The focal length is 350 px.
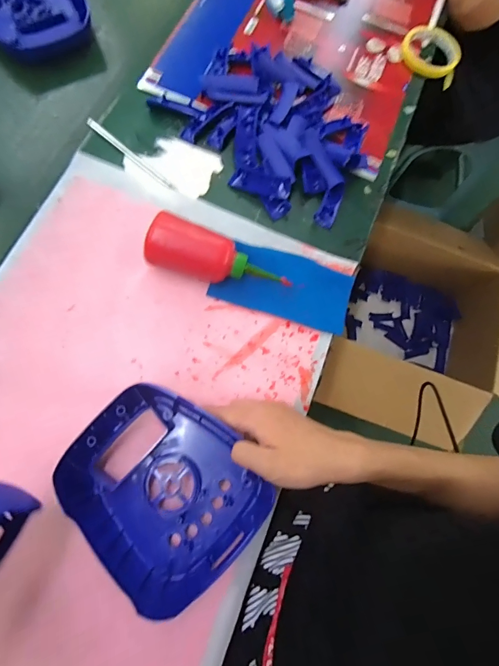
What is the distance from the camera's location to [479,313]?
1.081 metres

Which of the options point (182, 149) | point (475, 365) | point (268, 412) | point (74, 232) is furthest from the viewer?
point (475, 365)

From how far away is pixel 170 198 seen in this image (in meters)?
0.460

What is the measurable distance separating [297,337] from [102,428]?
9.25 inches

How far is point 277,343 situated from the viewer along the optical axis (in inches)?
16.72

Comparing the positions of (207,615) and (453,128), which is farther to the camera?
(453,128)

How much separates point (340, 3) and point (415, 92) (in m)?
0.228

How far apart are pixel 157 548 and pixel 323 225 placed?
1.387ft

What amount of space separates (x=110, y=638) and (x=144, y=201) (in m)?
0.475

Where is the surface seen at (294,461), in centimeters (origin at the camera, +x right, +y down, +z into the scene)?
(3.8, 10.8, 30.6)

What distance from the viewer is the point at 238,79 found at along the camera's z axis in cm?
50.6

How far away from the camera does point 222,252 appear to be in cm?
39.9

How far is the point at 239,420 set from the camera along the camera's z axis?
1.106ft

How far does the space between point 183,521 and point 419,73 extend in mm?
727

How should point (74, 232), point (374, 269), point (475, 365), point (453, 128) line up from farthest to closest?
point (374, 269) > point (475, 365) > point (453, 128) > point (74, 232)

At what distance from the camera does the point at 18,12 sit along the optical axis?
51.5 cm

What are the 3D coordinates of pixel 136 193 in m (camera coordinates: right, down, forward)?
(-0.149, -0.184, 0.458)

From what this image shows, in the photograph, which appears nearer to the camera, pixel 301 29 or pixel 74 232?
pixel 74 232

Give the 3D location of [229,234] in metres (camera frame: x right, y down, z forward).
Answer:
(-0.026, -0.127, 0.450)

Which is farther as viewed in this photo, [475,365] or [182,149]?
[475,365]

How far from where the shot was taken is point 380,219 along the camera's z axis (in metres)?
1.037

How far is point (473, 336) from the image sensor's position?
1.082 meters

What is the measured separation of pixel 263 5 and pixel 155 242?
1.640ft
